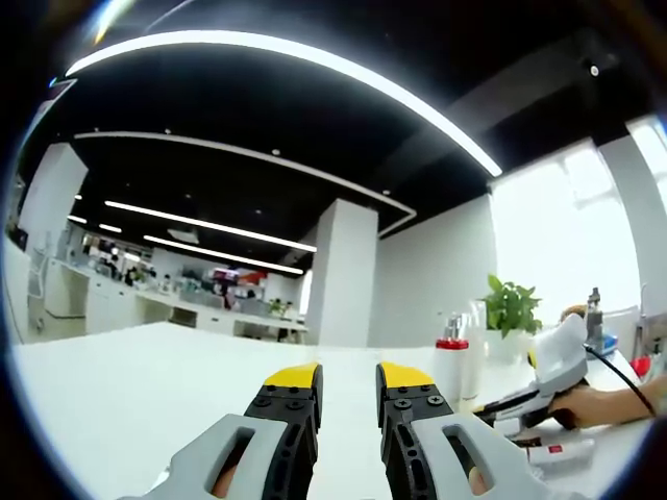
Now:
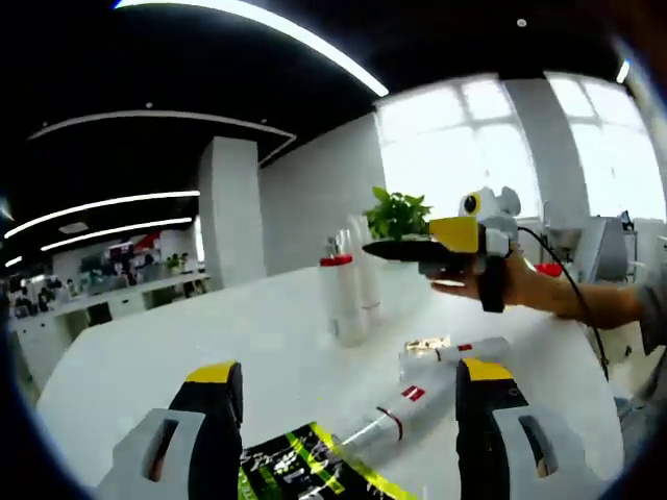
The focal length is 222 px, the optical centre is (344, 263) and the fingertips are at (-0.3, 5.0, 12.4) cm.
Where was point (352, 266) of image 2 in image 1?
[465, 353]
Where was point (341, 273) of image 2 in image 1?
[456, 359]
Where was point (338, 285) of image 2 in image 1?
[448, 371]
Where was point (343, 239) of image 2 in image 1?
[464, 323]
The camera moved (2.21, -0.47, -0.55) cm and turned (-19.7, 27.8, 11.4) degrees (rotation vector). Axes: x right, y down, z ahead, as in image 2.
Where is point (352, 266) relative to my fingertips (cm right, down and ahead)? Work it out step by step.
In image 1: (465, 353)
Lens distortion: too large to triangulate
Depth ≈ 30.4 cm
Right of the camera = (x - centre x) · depth / focal length = (352 - 344) · 30.4 / 222 = 1.1 cm
Down from the camera = (y - centre y) · depth / focal length = (266 - 263) · 30.4 / 222 = 0.4 cm
From the fingertips = (right, down, depth) - fingertips = (1.1, 0.4, 30.4) - (-0.3, 5.0, 12.4) = (1.4, -4.6, 18.0) cm
Would the fingertips close on that exact spot? no
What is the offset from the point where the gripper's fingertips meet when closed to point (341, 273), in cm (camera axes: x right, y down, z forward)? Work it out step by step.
In image 1: (456, 359)
Lens distortion: too large to triangulate
Depth ≈ 29.2 cm
Right of the camera = (x - centre x) · depth / focal length = (341 - 344) · 29.2 / 222 = -0.4 cm
Down from the camera = (y - centre y) · depth / focal length = (273 - 263) · 29.2 / 222 = 1.3 cm
From the fingertips = (right, down, depth) - fingertips = (-0.4, 1.3, 29.2) - (-0.3, 5.0, 12.4) = (-0.1, -3.7, 16.8) cm
Would the fingertips close on that exact spot? no
